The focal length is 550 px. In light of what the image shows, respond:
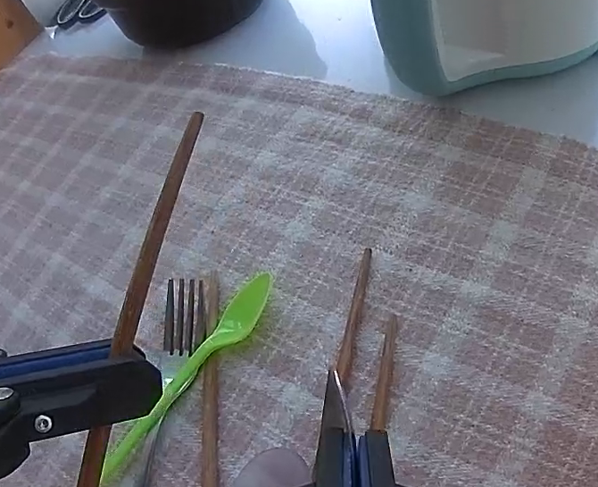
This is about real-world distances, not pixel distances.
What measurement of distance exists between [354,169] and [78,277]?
0.178m

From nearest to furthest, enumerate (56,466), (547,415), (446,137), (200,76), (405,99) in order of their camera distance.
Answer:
(547,415)
(56,466)
(446,137)
(405,99)
(200,76)

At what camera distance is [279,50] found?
0.399 m

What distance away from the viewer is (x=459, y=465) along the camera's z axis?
19.9 centimetres

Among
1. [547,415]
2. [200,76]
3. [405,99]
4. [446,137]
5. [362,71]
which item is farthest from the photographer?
[200,76]

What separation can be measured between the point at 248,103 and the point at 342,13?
117 millimetres

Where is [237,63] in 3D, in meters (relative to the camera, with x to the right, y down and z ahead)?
(-0.048, -0.137, 0.404)

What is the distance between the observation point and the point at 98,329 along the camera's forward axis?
0.293 metres

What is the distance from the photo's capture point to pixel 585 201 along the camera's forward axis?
250 millimetres

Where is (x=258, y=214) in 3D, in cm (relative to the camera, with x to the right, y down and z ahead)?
(-2.3, -1.6, 30.4)

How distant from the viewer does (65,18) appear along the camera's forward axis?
1.897 feet

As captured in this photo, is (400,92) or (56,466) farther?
(400,92)

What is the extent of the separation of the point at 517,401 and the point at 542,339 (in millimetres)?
31

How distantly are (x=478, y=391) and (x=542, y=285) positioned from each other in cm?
5.9

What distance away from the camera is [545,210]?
0.253m

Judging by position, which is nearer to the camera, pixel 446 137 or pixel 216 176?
pixel 446 137

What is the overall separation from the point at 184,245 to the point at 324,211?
0.269 ft

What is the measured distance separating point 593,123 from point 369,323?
177mm

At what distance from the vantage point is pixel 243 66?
0.398m

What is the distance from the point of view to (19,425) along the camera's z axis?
0.120 m

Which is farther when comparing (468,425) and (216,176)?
(216,176)

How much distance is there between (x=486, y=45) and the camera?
0.285 meters

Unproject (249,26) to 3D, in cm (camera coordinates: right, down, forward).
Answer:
(-4.3, -18.2, 43.4)
